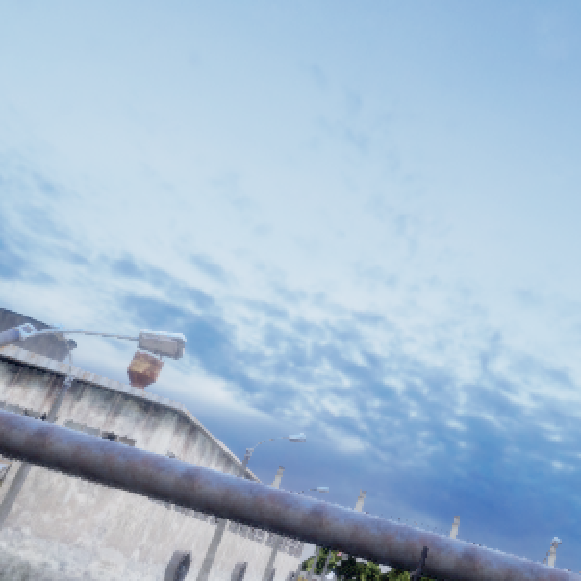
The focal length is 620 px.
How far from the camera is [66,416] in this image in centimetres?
3289

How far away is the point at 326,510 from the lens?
27.6 ft

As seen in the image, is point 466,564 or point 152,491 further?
point 152,491

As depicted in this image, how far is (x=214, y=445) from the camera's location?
129ft

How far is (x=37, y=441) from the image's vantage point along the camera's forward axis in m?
9.38

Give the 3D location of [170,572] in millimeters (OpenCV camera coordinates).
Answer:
(-6745, 16725, 36283)

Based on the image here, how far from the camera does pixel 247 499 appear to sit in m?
8.60

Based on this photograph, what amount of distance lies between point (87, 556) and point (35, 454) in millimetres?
23307

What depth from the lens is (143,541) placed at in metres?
32.2

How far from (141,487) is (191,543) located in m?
33.8

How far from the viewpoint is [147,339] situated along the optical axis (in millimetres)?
13017

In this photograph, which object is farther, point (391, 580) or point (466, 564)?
point (391, 580)

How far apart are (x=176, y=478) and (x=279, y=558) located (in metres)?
72.6

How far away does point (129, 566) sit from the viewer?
103ft

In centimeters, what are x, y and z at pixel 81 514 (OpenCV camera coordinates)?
(-952, 1089, 3055)

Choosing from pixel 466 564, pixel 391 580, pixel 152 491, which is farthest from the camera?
pixel 391 580

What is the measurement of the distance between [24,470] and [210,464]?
51.6 feet

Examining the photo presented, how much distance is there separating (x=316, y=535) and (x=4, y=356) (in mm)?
30050

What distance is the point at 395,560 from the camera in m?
8.03

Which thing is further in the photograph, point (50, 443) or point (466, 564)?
point (50, 443)

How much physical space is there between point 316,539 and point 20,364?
97.5 feet

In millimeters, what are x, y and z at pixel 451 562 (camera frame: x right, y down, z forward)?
(2200, 3775, 7809)

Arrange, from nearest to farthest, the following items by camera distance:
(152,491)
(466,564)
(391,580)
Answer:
(466,564), (152,491), (391,580)
